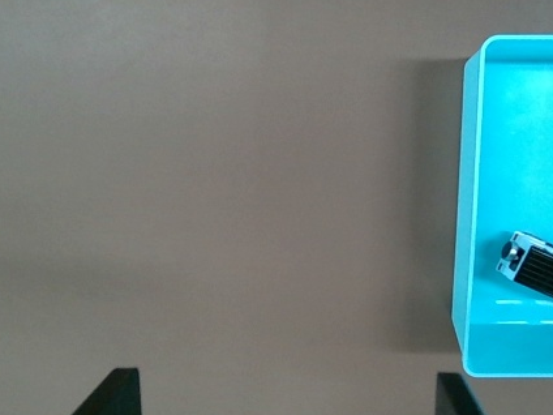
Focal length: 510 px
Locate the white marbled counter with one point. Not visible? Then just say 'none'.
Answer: none
